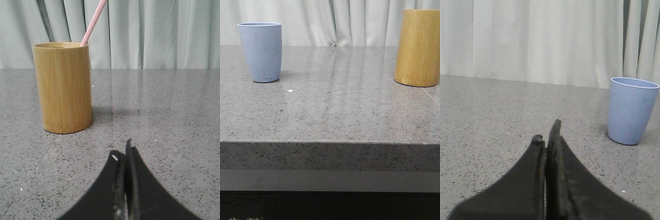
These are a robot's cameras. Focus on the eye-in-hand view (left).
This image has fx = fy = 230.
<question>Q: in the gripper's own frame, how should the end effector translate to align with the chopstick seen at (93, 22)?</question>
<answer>0.042 m to the left and 0.067 m up, roughly.</answer>
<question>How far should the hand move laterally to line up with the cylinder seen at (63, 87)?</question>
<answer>I'd say 0.085 m to the left.</answer>
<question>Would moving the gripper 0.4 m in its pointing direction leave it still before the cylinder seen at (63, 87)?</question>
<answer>no</answer>
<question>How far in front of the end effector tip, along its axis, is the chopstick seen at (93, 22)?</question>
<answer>0.245 m or so.</answer>
